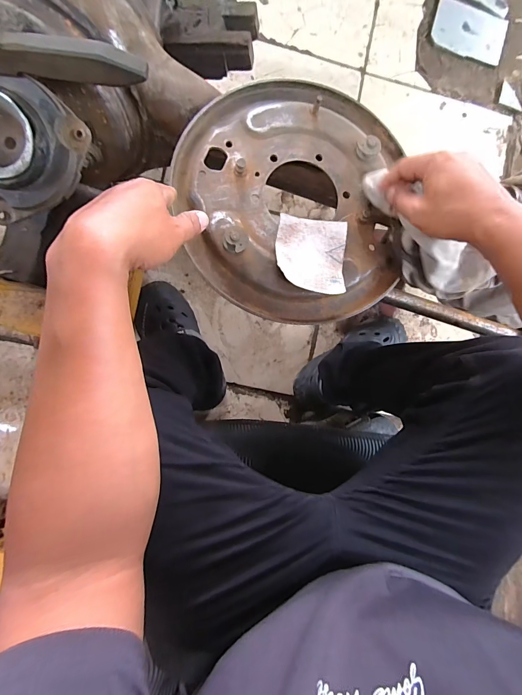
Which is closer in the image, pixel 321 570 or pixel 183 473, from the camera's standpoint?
pixel 183 473

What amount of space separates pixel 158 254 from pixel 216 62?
1.657 ft

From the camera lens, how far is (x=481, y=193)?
0.292 metres

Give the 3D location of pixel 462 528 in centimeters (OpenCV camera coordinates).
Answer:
(20.8, 18.7, 35.1)

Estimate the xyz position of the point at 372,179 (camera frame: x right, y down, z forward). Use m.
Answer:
(0.128, -0.193, 0.389)

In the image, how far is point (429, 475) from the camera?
356 mm

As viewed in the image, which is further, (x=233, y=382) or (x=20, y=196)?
(x=233, y=382)

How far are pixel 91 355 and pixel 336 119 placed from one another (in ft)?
1.334

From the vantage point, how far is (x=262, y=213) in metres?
0.399

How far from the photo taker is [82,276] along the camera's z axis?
0.217 metres

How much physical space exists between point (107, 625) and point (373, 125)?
0.562m

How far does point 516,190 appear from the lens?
0.453m

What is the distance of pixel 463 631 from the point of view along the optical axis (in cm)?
22.7

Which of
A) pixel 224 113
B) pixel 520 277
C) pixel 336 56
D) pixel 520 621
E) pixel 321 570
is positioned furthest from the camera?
pixel 336 56

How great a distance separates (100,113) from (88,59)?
0.084 m

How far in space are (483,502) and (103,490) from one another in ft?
1.167

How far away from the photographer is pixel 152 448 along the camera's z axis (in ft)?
0.808

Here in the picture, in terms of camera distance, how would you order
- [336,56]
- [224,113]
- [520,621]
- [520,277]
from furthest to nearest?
1. [336,56]
2. [520,621]
3. [224,113]
4. [520,277]

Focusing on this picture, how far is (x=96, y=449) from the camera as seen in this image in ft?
0.686

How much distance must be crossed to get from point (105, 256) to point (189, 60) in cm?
53.8

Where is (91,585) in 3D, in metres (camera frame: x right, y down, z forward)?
(-0.099, 0.139, 0.198)

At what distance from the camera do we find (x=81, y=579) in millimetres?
198
